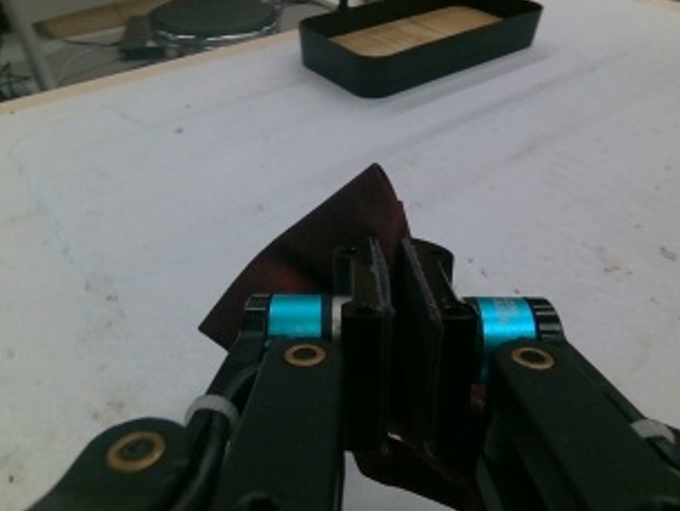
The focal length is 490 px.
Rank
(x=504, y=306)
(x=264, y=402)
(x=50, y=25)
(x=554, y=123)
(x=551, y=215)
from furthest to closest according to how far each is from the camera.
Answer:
(x=50, y=25) > (x=554, y=123) > (x=551, y=215) > (x=504, y=306) > (x=264, y=402)

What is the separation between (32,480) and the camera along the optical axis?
0.153 meters

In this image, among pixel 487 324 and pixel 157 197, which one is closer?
pixel 487 324

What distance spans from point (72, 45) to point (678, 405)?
250.2 cm

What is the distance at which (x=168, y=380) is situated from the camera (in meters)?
0.180

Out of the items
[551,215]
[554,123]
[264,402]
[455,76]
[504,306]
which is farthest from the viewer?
[455,76]

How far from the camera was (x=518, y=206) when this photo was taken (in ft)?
0.844

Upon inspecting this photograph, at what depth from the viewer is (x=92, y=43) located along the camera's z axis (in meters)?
2.105

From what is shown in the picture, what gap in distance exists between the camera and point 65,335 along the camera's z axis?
195mm

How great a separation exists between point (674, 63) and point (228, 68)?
367 mm

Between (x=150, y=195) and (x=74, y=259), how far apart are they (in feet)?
0.182

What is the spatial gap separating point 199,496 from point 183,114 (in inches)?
12.37

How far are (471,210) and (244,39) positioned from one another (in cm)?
99.9

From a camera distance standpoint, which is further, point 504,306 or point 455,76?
point 455,76

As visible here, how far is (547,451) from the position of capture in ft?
0.178

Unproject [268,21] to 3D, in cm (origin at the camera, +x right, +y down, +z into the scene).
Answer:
(-16.8, -55.0, 113.4)

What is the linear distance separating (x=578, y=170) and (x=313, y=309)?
251 millimetres

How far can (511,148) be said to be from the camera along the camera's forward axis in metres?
0.299

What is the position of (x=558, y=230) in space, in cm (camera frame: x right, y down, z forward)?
(11.0, -1.2, 24.3)

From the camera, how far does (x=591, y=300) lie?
0.210 m

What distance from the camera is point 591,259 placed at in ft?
0.746

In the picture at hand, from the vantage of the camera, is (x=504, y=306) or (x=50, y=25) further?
(x=50, y=25)

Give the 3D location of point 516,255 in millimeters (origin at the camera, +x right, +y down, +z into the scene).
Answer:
(84, 0, 230)
